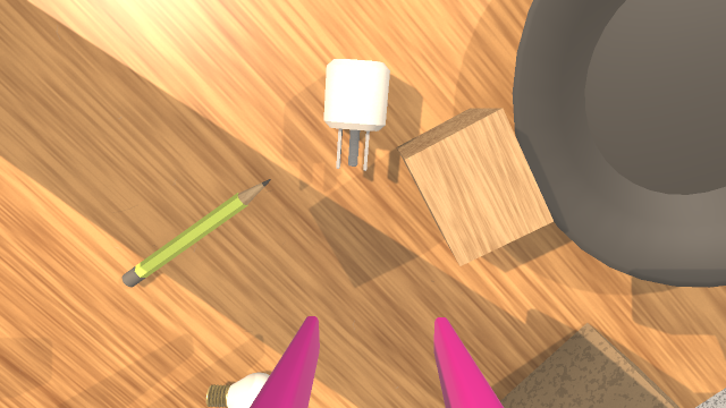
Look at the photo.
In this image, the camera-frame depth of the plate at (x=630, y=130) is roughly 202 mm.
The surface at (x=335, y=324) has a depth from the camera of 234 mm.
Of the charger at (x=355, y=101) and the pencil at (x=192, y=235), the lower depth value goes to the charger.
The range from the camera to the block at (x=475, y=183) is 160 mm.
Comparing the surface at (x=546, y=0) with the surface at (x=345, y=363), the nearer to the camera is the surface at (x=546, y=0).
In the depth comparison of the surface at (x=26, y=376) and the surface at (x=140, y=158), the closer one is the surface at (x=140, y=158).
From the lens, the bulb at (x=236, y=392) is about 224 mm away.
